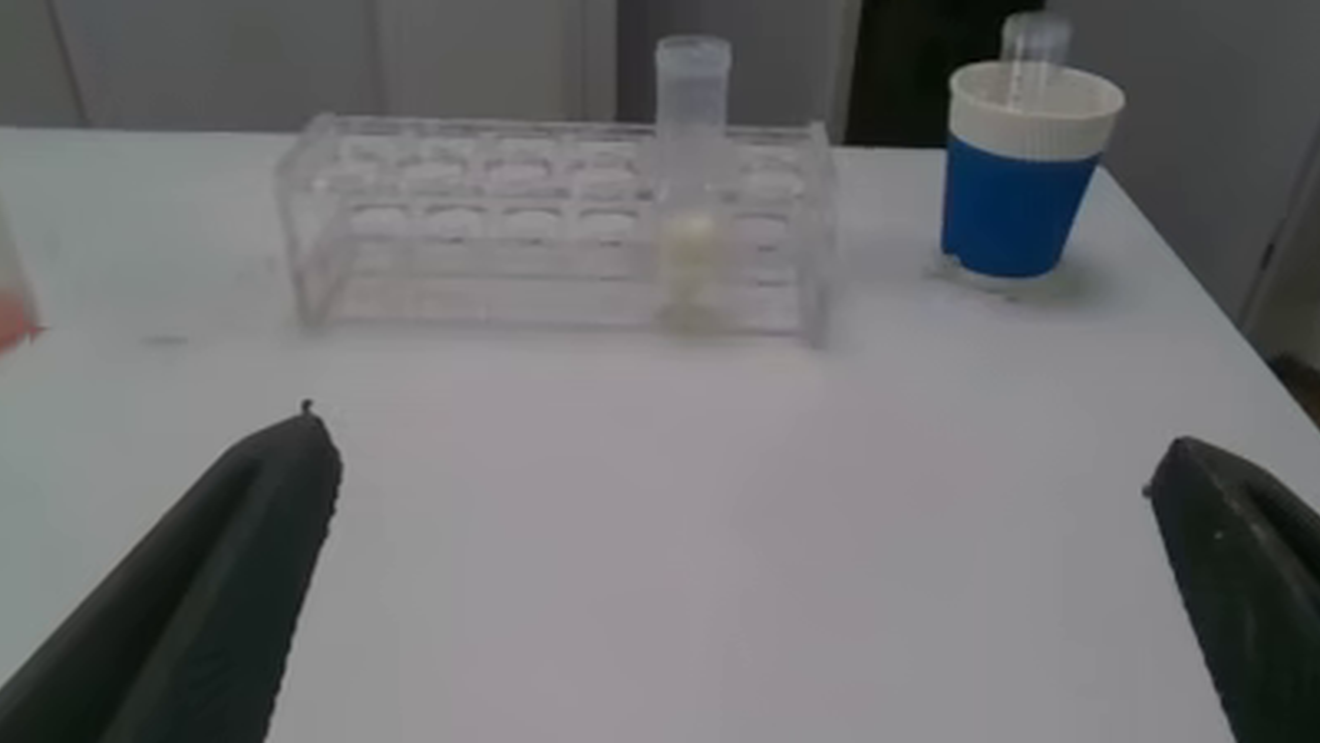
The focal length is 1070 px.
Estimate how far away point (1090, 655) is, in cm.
34.1
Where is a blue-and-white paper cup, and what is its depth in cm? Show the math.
Position in the image: (1027, 150)
Edge pixels: (949, 168), (1090, 177)
Size in the image = sqrt((1090 - 949)**2 + (177 - 168)**2) = 141 px
Actual size ~ 6.4 cm
Depth = focal length * actual size / size in the image = 1070 * 6.4 / 141 = 48.6 cm
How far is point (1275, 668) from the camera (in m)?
0.10
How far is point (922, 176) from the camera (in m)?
0.63
